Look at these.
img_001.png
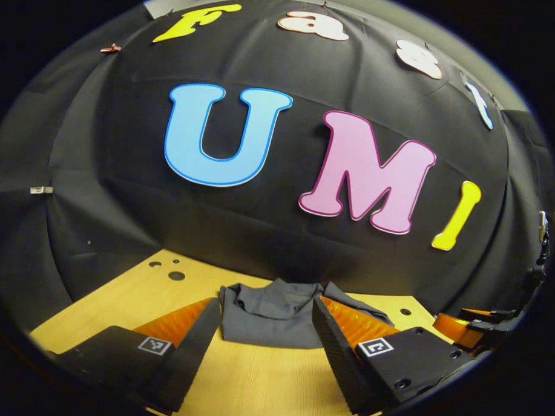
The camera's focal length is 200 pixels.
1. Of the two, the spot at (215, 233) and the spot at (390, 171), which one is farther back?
the spot at (215, 233)
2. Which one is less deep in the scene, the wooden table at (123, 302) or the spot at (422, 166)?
the wooden table at (123, 302)
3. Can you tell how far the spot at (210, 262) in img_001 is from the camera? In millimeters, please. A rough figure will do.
615 millimetres
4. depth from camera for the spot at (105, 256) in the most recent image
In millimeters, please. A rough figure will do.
504 millimetres
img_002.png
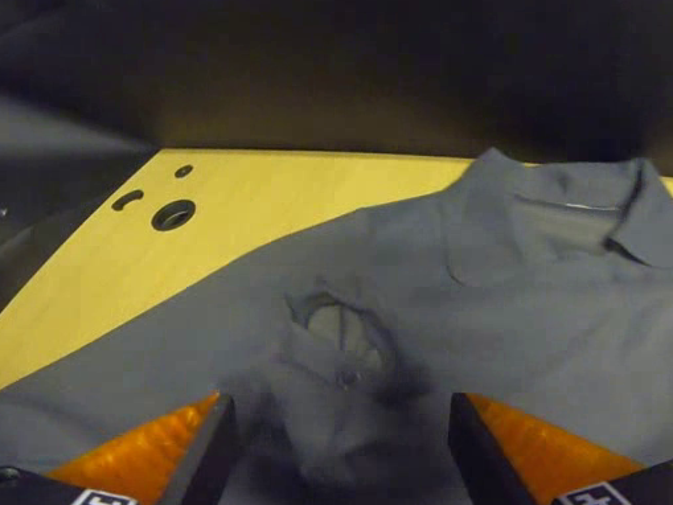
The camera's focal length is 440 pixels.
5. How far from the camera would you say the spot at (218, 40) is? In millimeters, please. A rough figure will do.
315 millimetres
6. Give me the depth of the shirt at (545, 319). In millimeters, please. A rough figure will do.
274 millimetres
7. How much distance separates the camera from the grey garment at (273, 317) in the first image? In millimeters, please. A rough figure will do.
397 millimetres
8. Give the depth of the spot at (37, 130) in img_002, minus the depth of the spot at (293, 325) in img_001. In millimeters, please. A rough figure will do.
104 millimetres
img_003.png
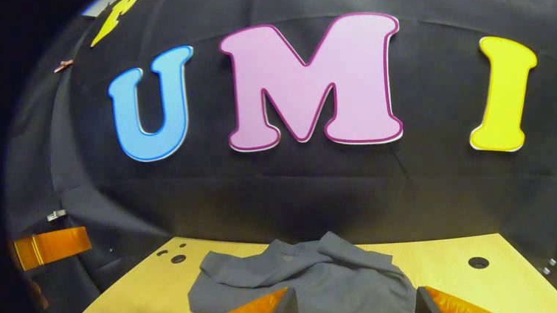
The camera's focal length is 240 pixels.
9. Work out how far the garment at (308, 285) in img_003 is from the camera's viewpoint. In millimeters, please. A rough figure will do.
418 millimetres
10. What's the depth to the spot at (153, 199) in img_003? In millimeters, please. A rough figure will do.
696 millimetres
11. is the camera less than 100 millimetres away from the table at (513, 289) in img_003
nope
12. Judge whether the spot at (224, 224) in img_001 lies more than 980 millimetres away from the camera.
nope
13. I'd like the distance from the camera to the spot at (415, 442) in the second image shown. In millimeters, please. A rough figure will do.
227 millimetres
